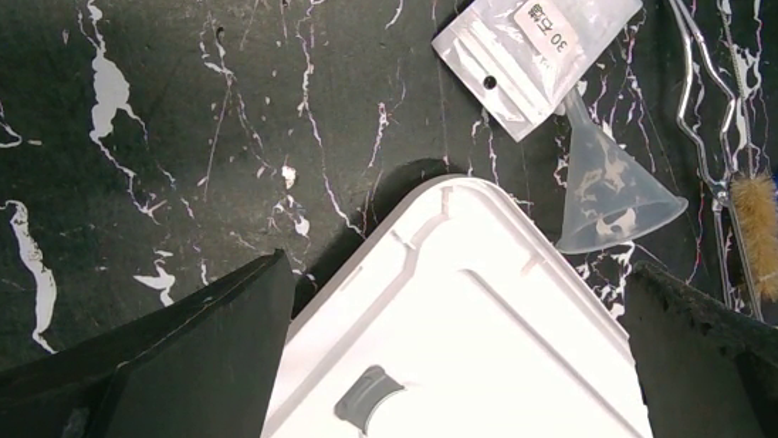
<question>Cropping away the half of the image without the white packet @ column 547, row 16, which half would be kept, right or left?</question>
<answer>Right</answer>
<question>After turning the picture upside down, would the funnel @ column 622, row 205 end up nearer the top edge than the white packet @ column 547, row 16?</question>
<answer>Yes</answer>
